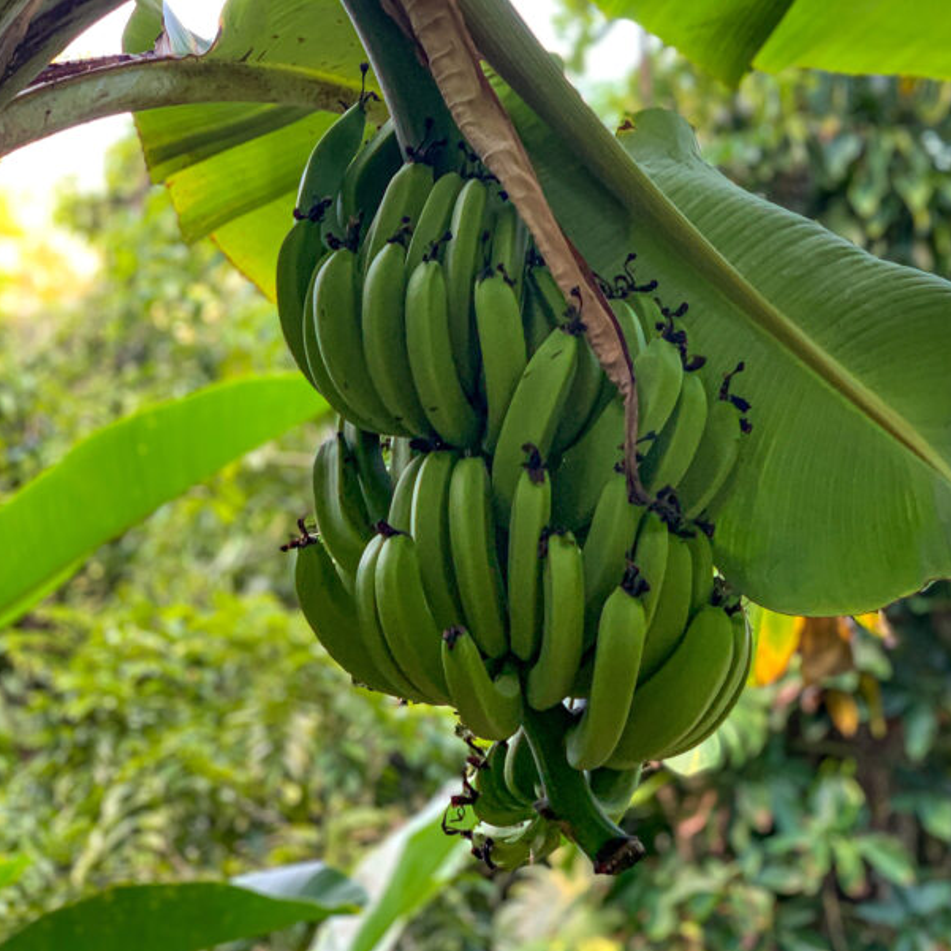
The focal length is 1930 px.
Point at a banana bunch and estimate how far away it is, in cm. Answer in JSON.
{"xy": [505, 499], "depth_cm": 141.5}
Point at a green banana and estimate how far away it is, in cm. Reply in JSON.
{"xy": [477, 556], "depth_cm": 137.0}
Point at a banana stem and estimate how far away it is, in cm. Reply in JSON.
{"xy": [393, 64], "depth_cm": 149.0}
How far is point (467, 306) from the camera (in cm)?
144.2
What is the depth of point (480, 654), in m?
1.379
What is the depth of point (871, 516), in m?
1.575
